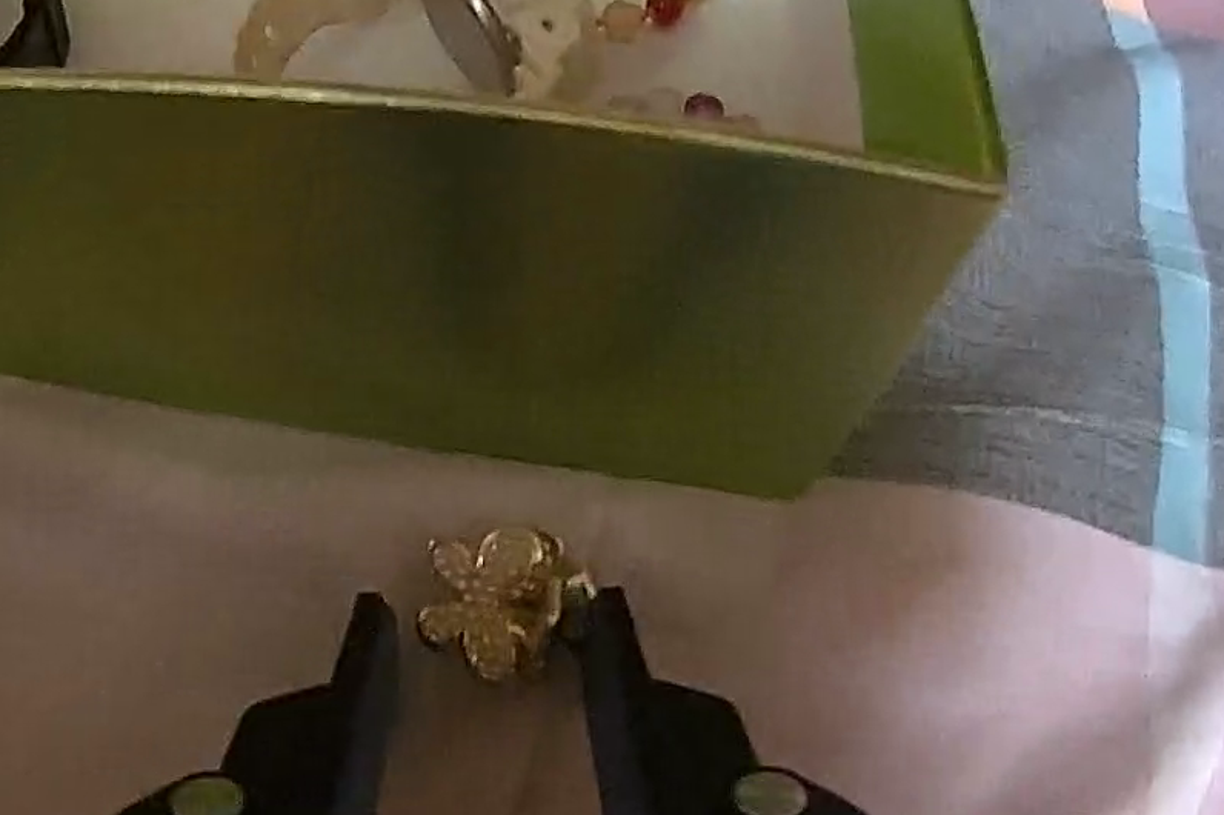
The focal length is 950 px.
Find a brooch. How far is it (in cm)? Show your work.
Location: (497, 603)
Endpoints: (429, 560), (558, 629)
Size in pixels = √((558 − 429)² + (629 − 560)²) = 146 px
True size ≈ 2.0 cm
Depth = focal length × true size / size in pixels = 950 × 2.0 / 146 = 13.0 cm
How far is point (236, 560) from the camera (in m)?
0.135
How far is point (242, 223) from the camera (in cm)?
9.8
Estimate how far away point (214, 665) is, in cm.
12.7
